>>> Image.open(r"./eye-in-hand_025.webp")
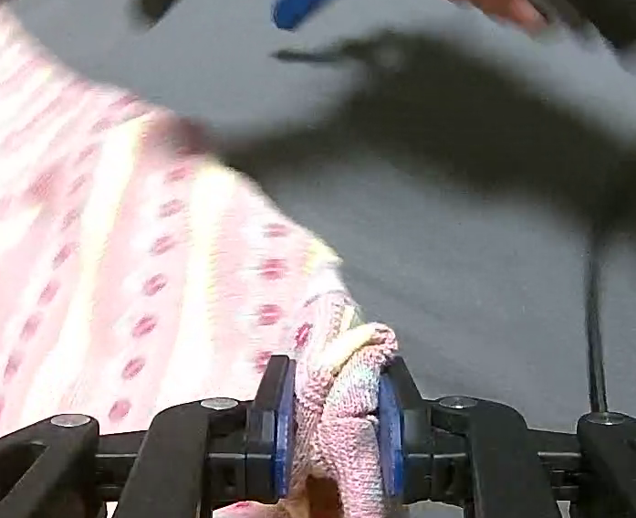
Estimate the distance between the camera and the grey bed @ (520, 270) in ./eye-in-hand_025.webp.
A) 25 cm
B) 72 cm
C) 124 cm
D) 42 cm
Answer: A) 25 cm
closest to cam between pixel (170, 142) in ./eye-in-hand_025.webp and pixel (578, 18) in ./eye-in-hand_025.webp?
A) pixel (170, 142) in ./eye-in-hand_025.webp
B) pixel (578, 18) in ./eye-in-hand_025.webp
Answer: B) pixel (578, 18) in ./eye-in-hand_025.webp
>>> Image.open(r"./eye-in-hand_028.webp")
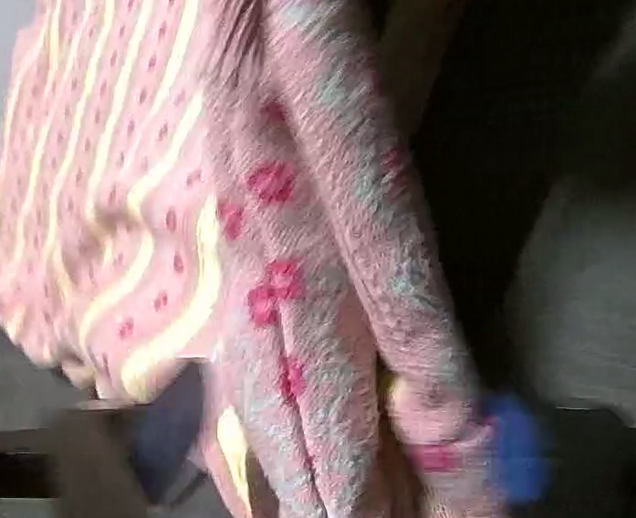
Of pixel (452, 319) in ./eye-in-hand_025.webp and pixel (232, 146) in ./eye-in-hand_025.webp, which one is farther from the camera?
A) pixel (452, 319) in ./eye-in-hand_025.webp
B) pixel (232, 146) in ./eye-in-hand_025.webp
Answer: B) pixel (232, 146) in ./eye-in-hand_025.webp
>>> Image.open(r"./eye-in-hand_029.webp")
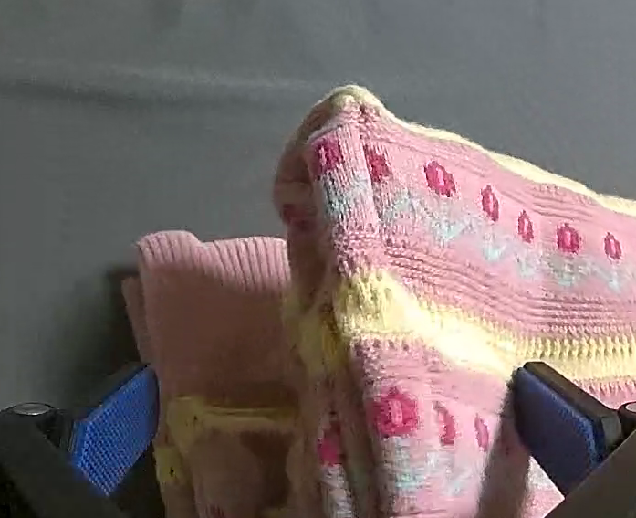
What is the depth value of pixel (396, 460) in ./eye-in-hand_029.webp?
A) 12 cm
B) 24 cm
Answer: A) 12 cm
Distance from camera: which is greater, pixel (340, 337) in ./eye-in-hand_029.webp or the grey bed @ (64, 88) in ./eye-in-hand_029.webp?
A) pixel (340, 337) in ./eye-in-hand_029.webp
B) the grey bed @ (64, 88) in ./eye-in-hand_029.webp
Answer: B) the grey bed @ (64, 88) in ./eye-in-hand_029.webp
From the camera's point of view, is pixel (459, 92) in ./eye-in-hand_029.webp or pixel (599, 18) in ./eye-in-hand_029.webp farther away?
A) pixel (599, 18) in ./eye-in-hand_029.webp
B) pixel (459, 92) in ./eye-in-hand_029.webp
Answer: A) pixel (599, 18) in ./eye-in-hand_029.webp
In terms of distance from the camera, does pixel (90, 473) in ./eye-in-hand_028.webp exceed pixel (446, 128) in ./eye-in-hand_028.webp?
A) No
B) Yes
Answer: A) No
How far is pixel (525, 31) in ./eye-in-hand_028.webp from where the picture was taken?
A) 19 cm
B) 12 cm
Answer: A) 19 cm
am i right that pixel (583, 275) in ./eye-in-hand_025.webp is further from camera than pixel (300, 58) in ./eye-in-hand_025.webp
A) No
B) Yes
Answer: A) No
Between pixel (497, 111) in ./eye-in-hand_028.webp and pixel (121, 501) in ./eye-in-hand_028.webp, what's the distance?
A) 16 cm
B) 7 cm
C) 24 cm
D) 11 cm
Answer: A) 16 cm
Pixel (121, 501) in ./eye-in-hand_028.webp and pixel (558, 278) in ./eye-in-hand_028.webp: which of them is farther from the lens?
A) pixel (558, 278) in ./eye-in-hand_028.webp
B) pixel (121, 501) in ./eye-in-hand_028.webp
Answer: A) pixel (558, 278) in ./eye-in-hand_028.webp
